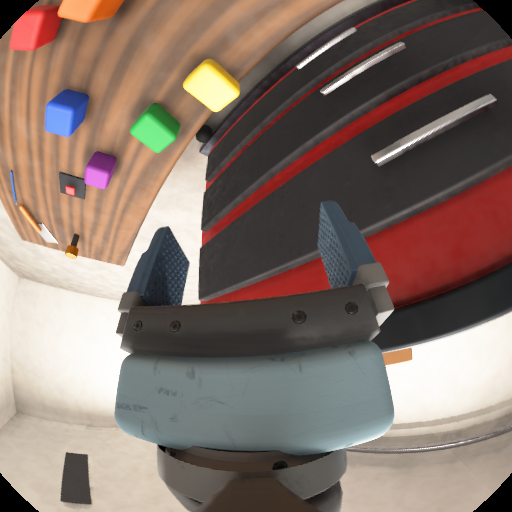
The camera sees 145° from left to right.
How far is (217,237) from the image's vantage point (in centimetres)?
70.1

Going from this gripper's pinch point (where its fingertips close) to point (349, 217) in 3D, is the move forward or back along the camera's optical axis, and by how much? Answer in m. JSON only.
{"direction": "forward", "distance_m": 0.211}

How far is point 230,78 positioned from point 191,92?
0.159ft

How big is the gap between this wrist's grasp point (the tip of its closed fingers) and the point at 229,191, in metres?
0.633

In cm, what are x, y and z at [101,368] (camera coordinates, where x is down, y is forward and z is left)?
(335.3, 411.7, 460.4)

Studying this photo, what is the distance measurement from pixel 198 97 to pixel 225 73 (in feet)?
0.143

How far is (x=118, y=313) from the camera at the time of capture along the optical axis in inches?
204.13

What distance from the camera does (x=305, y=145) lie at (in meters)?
0.476

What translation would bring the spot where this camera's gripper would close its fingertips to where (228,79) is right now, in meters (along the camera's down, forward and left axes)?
(-0.182, 0.032, 0.024)

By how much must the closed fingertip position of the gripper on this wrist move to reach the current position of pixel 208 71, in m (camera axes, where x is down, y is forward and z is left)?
(-0.180, 0.015, 0.044)

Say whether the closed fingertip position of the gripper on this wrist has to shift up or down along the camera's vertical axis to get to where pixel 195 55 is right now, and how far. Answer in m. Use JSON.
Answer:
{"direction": "up", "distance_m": 0.224}

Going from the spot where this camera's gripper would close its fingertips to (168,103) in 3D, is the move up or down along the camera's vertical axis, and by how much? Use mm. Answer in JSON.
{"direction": "up", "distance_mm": 195}

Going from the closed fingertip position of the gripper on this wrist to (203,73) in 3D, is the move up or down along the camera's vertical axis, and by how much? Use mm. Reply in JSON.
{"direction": "up", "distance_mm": 178}

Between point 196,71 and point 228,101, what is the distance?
2.12 inches

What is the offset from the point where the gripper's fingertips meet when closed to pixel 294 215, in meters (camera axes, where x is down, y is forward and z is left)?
(-0.079, 0.318, -0.094)

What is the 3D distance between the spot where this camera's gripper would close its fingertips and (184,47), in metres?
0.241

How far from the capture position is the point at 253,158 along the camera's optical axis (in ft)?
2.118

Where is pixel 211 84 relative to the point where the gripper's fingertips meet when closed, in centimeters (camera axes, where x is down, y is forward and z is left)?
(-17.3, 3.0, 4.2)

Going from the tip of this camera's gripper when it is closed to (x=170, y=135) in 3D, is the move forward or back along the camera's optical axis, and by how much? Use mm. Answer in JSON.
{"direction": "forward", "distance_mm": 85}

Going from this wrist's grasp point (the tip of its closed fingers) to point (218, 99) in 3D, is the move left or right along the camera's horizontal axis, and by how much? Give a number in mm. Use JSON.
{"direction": "left", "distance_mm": 37}
